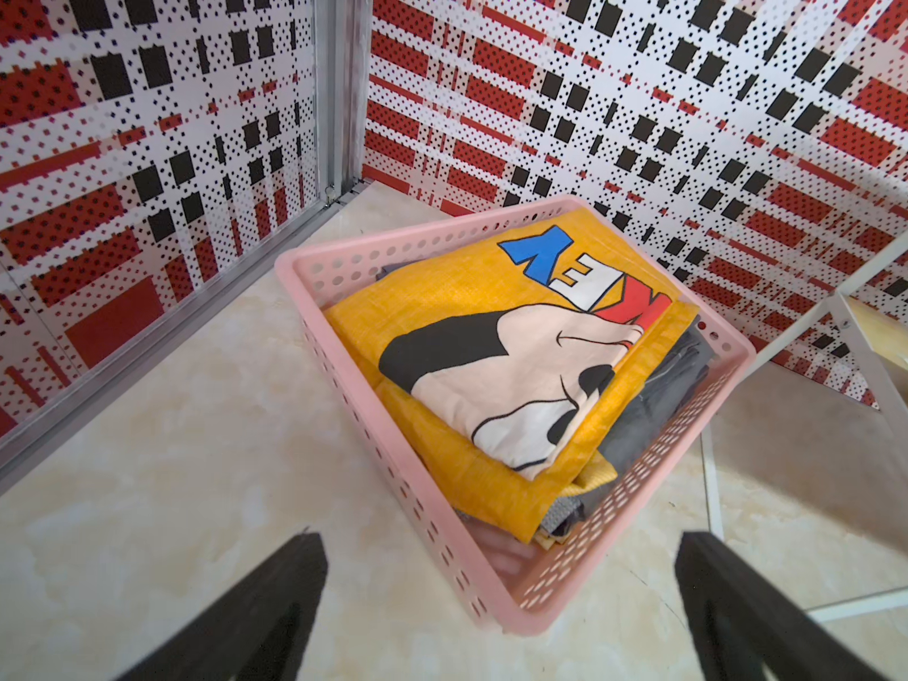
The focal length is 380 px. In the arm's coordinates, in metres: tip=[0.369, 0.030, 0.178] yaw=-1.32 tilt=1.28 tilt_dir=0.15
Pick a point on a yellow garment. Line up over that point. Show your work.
Yellow garment: at (466, 282)
Where the gripper would land: (404, 661)
Gap right in the picture: about 0.001 m
Gap up in the picture: about 0.211 m
Picture right, in the arm's axes = (cos(yaw), sin(yaw)) = (cos(-1.32), sin(-1.32)) = (0.248, -0.969)
Picture up, in the arm's axes = (-sin(yaw), cos(yaw)) = (0.969, 0.248)
Move = gap right * picture right + gap up * picture up = 0.001 * (0.248, -0.969) + 0.211 * (0.969, 0.248) = (0.205, 0.051) m
Target = tip + move = (0.369, 0.030) + (0.205, 0.051) = (0.574, 0.081) m
Length of the move = sqrt(0.205^2 + 0.051^2) = 0.211 m
Lined up before the move (within 0.02 m)? 0.211 >= 0.02, so no
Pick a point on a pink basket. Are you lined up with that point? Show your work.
Pink basket: at (477, 559)
Where the gripper would land: (404, 661)
Gap right in the picture: about 0.018 m
Gap up in the picture: about 0.025 m
Picture right, in the arm's axes = (cos(yaw), sin(yaw)) = (cos(-1.32), sin(-1.32)) = (0.248, -0.969)
Picture up, in the arm's axes = (-sin(yaw), cos(yaw)) = (0.969, 0.248)
Move = gap right * picture right + gap up * picture up = 0.018 * (0.248, -0.969) + 0.025 * (0.969, 0.248) = (0.029, -0.011) m
Target = tip + move = (0.369, 0.030) + (0.029, -0.011) = (0.398, 0.019) m
Length of the move = sqrt(0.029^2 + (-0.011)^2) = 0.031 m
Lined up (within 0.02 m)? 0.031 >= 0.02, so no
